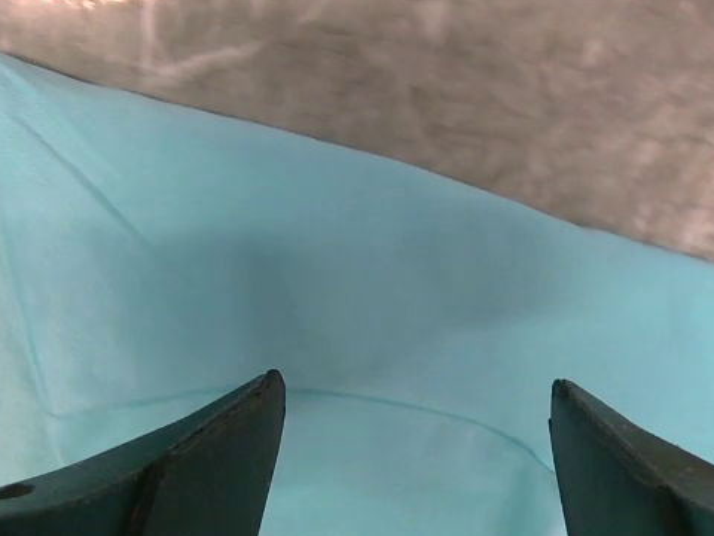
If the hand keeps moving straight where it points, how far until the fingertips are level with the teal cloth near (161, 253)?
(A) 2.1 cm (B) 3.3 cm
(B)
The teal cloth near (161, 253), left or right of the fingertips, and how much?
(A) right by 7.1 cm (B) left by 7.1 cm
(B)
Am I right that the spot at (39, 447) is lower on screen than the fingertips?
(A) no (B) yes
(B)
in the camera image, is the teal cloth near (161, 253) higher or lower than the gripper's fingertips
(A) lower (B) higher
(B)
